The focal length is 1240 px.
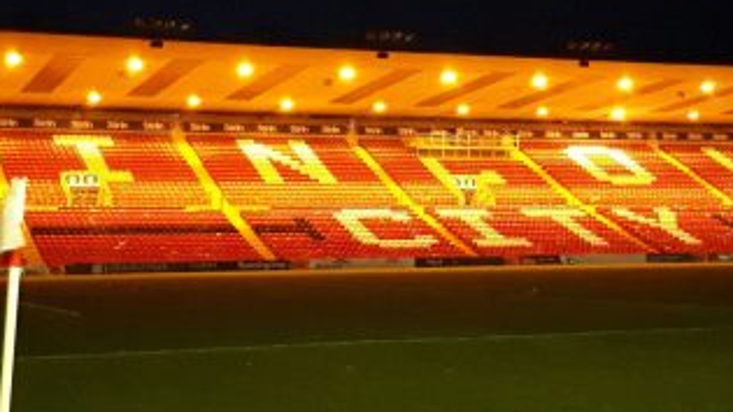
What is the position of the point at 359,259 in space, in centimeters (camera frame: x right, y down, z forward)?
(-23, 180, 4170)

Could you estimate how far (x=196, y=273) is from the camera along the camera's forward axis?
3929cm

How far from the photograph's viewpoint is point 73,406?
32.0 ft

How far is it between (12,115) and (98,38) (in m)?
12.8

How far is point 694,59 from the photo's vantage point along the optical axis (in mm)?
39370

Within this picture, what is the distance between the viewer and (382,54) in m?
36.3

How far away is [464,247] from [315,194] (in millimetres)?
5862

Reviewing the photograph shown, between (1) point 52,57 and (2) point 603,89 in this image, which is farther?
(2) point 603,89

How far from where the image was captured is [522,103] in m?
47.1

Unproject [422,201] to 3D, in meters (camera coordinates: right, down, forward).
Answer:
(2.11, -0.18, 46.70)

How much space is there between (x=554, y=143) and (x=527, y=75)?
12.7 meters

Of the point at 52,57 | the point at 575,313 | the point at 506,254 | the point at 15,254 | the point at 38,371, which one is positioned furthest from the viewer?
the point at 506,254

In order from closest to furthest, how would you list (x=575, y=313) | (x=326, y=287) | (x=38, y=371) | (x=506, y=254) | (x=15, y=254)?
(x=15, y=254), (x=38, y=371), (x=575, y=313), (x=326, y=287), (x=506, y=254)

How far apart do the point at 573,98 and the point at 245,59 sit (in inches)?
574

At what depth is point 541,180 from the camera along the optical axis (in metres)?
50.0

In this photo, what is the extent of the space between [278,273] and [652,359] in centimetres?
2653

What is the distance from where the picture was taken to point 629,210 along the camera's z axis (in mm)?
48658

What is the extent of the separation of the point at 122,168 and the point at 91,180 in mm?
1475

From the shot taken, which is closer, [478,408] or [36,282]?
[478,408]

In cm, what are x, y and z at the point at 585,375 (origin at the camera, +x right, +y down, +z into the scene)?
(201, 156, 1136)

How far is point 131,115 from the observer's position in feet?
153

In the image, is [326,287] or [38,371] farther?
[326,287]

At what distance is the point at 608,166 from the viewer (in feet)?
171
